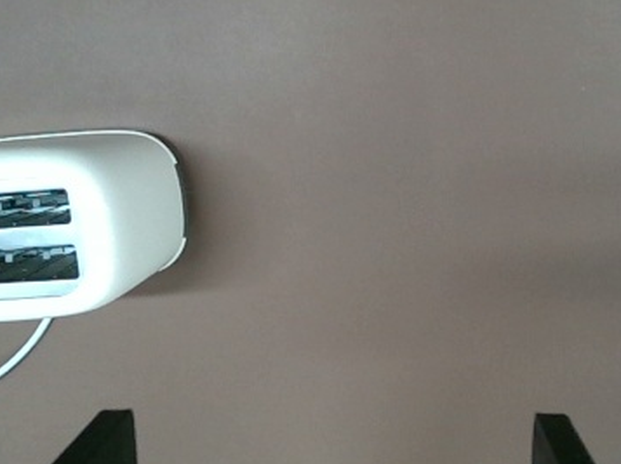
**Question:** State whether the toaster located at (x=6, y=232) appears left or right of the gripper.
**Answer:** For the toaster located at (x=6, y=232), it's left.

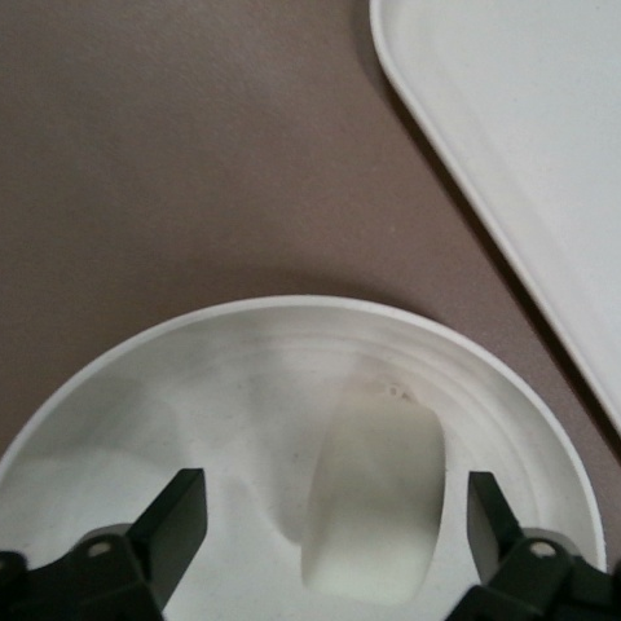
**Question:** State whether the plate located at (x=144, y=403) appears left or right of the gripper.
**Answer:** For the plate located at (x=144, y=403), it's left.

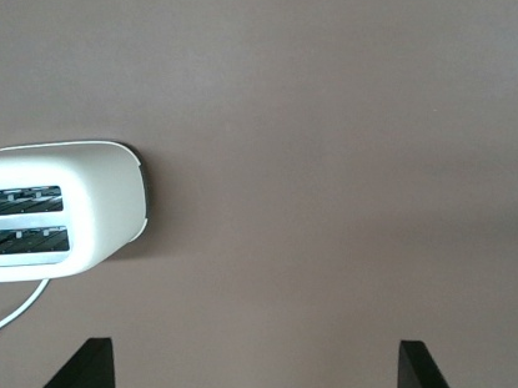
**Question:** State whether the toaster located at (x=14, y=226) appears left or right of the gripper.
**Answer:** For the toaster located at (x=14, y=226), it's left.

